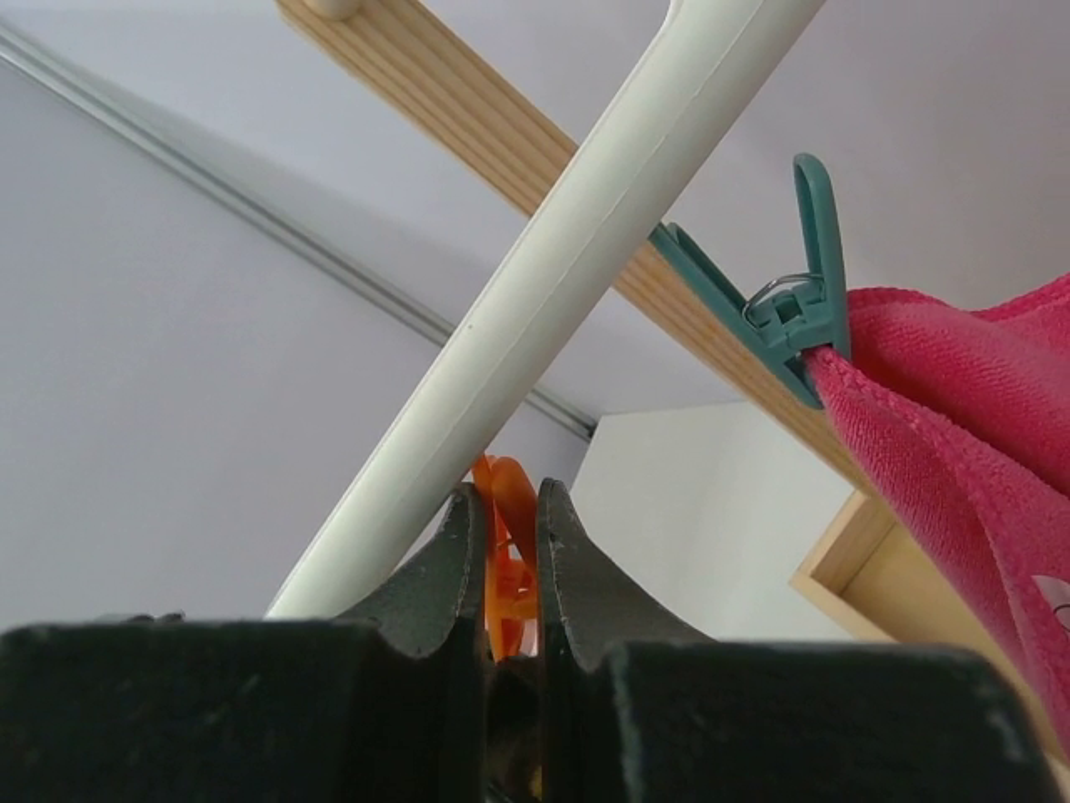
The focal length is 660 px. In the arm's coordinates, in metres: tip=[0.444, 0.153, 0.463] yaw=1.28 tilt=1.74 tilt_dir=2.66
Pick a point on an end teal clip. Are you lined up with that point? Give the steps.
End teal clip: pixel (796, 313)
Going straight down, the gripper lands at: (518, 495)
Offset right in the image ≈ 0.069 m
Offset up in the image ≈ 0.014 m
Image right, in the arm's axes = (cos(yaw), sin(yaw)) = (cos(1.28), sin(1.28)) = (0.287, 0.958)
Image up, in the arm's axes = (-sin(yaw), cos(yaw)) = (-0.958, 0.287)
Move = offset right × image right + offset up × image up = 0.069 × (0.287, 0.958) + 0.014 × (-0.958, 0.287) = (0.006, 0.070) m
New position = tip + move = (0.444, 0.153) + (0.006, 0.070) = (0.450, 0.223) m
Length of the move = √(0.006² + 0.070²) = 0.070 m
Lined up (within 0.02 m)? 0.070 ≥ 0.02, so no
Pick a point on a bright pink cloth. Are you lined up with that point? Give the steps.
Bright pink cloth: pixel (948, 409)
Going straight down, the gripper lands at: (518, 495)
Offset right in the image ≈ 0.079 m
Offset up in the image ≈ -0.002 m
Image right, in the arm's axes = (cos(yaw), sin(yaw)) = (cos(1.28), sin(1.28)) = (0.287, 0.958)
Image up, in the arm's axes = (-sin(yaw), cos(yaw)) = (-0.958, 0.287)
Move = offset right × image right + offset up × image up = 0.079 × (0.287, 0.958) + (-0.002) × (-0.958, 0.287) = (0.025, 0.075) m
New position = tip + move = (0.444, 0.153) + (0.025, 0.075) = (0.469, 0.228) m
Length of the move = √(0.025² + 0.075²) = 0.079 m
Lined up (within 0.02 m)? 0.079 ≥ 0.02, so no
